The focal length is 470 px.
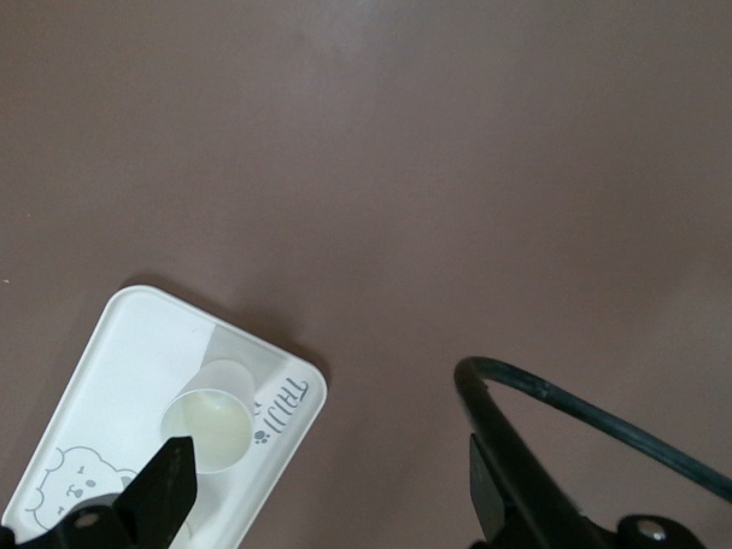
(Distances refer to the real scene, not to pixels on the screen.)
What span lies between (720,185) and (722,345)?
0.174m

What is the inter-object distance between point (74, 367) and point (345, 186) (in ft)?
1.007

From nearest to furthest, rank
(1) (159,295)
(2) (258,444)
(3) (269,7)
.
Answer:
1. (3) (269,7)
2. (1) (159,295)
3. (2) (258,444)

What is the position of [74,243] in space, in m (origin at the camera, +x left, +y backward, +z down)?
(0.259, -0.408, -0.028)

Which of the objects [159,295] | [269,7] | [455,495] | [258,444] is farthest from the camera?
[455,495]

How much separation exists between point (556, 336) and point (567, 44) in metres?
0.276

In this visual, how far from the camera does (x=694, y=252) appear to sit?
0.471 meters

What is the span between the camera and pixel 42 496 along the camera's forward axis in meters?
0.460

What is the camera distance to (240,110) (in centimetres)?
39.6

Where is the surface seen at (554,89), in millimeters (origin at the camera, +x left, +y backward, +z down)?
(-170, -419, -167)

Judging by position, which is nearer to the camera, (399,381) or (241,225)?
(241,225)

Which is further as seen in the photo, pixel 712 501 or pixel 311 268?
pixel 712 501

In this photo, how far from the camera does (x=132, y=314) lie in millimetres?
424

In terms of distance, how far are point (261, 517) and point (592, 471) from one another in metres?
0.369

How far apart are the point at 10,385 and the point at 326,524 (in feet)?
1.126

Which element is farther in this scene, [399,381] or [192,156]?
[399,381]

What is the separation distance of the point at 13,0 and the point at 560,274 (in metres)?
0.525

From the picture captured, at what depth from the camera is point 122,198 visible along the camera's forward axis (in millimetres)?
403

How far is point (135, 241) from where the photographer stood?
41.4cm

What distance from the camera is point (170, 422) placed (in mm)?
380

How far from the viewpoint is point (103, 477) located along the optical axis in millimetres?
462

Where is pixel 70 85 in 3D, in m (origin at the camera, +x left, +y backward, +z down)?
(0.244, -0.378, -0.156)

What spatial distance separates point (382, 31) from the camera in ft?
1.291
